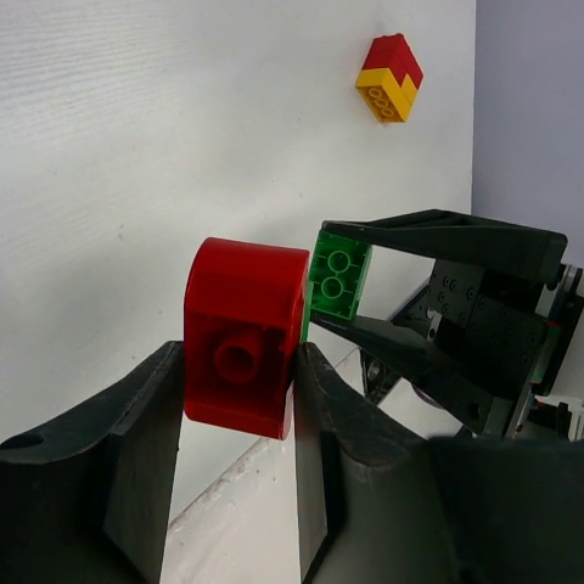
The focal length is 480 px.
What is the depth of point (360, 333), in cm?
26.8
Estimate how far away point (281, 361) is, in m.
0.136
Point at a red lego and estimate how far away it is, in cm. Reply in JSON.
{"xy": [245, 303], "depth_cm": 13.1}
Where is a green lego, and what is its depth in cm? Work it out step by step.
Position in the image: (342, 258)
Endpoints: (327, 313), (346, 238)
Span in pixels = sqrt((346 - 327)^2 + (313 - 238)^2) = 77 px
Real span: about 4.5 cm
Distance = focal length * real span / span in pixels = 480 * 4.5 / 77 = 28.1 cm
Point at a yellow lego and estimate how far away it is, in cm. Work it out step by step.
Position in the image: (380, 88)
Endpoints: (366, 69), (402, 121)
Span in pixels = sqrt((402 - 366)^2 + (121 - 69)^2) = 63 px
Real span: about 6.6 cm
Distance = focal length * real span / span in pixels = 480 * 6.6 / 63 = 50.3 cm
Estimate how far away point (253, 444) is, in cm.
48.8
